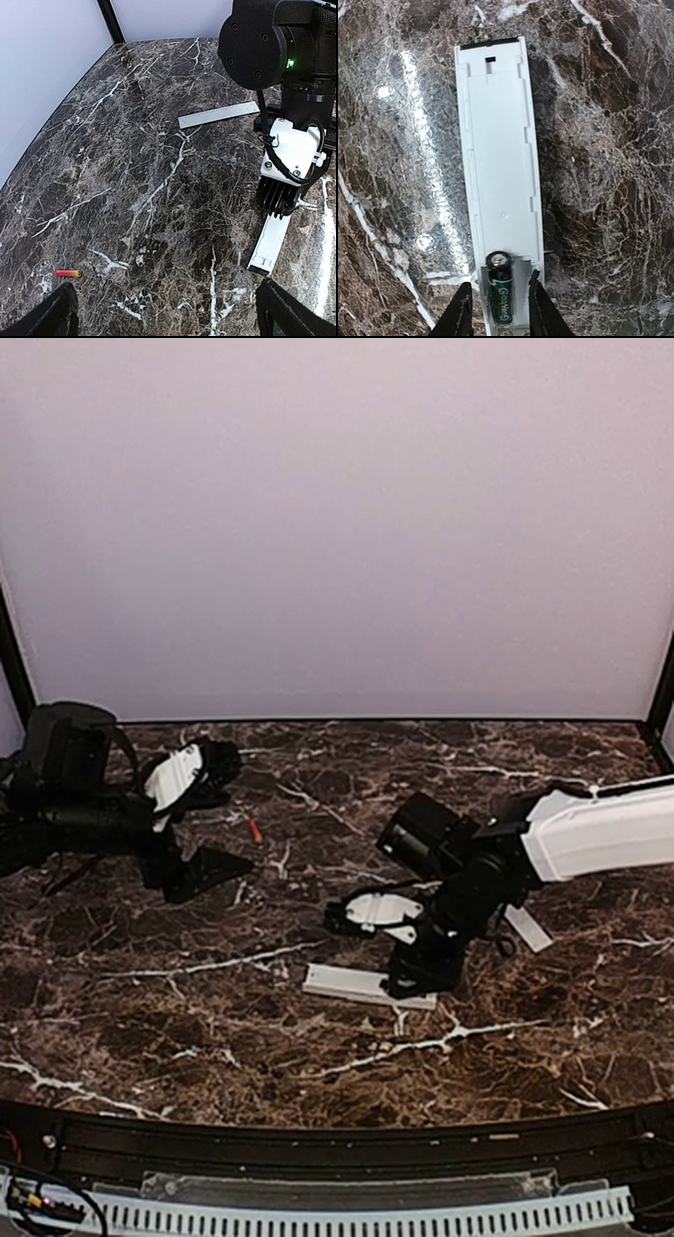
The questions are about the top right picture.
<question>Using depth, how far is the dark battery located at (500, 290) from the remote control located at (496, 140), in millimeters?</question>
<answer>60</answer>
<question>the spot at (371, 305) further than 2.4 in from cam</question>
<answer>Yep</answer>
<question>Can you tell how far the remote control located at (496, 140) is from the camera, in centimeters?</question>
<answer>9.1</answer>
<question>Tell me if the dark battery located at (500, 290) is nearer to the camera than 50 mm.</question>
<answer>Nope</answer>
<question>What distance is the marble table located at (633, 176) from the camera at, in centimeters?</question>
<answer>10.8</answer>
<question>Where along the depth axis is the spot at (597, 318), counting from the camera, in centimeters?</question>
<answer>11.6</answer>
